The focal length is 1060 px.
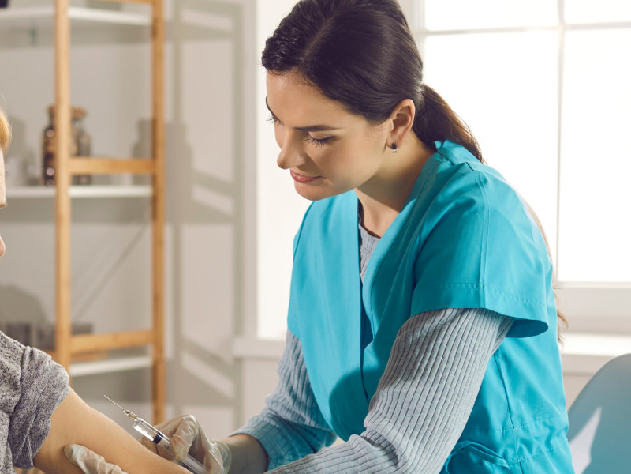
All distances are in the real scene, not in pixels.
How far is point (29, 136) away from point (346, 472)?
6.47 ft

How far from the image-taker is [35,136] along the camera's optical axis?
2.83 m

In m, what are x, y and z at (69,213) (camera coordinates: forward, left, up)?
(2.63, 0.62, 0.06)

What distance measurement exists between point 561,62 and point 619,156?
0.28m

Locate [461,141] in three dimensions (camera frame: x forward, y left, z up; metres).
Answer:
(1.36, -0.18, 0.12)

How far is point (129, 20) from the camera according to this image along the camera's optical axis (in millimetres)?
2661

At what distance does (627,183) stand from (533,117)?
29 cm

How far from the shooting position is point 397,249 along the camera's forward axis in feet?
4.18

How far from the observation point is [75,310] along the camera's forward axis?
116 inches

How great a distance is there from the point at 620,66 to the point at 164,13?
1182mm

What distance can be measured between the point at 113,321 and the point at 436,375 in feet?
6.43

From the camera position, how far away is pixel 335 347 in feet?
4.63

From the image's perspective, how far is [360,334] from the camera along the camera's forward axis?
4.51ft

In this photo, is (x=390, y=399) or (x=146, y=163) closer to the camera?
(x=390, y=399)

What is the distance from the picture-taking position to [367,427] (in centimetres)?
114

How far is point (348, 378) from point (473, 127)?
167cm

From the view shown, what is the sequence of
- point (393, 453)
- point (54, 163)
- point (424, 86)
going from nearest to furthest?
point (393, 453) < point (424, 86) < point (54, 163)

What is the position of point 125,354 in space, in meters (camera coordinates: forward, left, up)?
(2.83, 0.51, -0.32)

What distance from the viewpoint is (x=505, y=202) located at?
121 centimetres

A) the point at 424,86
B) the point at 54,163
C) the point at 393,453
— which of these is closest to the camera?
the point at 393,453

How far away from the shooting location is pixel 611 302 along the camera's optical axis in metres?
2.86

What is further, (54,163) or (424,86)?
(54,163)
